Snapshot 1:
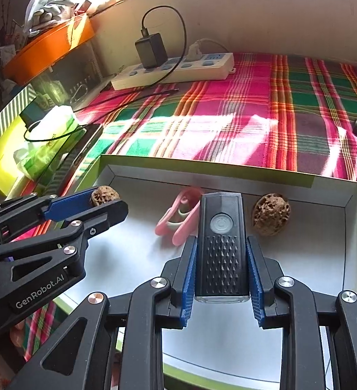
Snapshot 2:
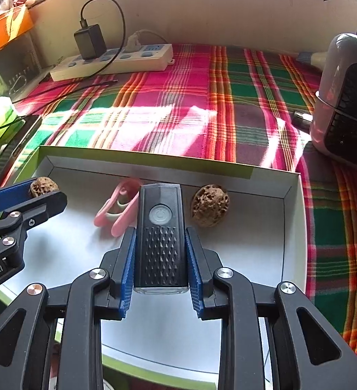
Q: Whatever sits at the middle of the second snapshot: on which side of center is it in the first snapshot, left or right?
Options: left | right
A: right
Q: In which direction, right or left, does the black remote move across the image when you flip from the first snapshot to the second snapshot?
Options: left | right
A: left
